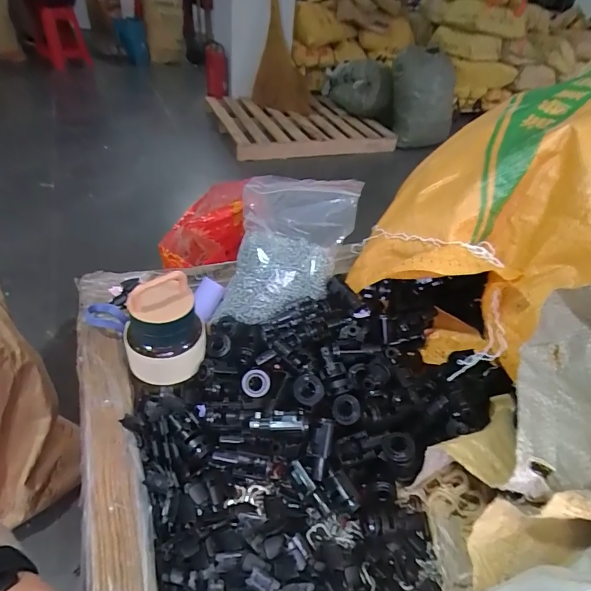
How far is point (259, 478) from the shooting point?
14.29 inches

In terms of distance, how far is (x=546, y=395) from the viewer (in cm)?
33.5

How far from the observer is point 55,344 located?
137.2 centimetres

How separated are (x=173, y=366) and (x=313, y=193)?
0.263 metres

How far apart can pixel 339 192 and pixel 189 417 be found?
0.321m

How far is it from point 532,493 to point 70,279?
86.41 inches

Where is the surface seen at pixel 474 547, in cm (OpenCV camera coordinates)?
(14.0, 19.7, 31.0)

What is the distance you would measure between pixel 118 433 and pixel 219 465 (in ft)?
0.322

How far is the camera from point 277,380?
0.399 meters

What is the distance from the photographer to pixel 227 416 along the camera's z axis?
0.385 m

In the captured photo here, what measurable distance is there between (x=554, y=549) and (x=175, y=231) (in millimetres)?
682

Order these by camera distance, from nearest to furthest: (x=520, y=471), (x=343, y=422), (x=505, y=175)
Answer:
1. (x=520, y=471)
2. (x=343, y=422)
3. (x=505, y=175)

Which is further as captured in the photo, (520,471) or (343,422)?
(343,422)

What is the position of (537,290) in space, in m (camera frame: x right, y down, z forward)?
(0.260, -0.005, 0.426)

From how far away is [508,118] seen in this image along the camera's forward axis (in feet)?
1.618

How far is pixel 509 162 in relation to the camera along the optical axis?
0.426 m

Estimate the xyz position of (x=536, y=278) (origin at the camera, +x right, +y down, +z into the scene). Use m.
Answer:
(0.263, -0.019, 0.432)

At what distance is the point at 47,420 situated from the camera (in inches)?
33.79

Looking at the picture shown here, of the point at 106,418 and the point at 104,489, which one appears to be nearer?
the point at 104,489

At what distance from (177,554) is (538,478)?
26.9 cm

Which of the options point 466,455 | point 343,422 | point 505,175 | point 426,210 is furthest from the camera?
point 426,210

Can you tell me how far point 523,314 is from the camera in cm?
41.9
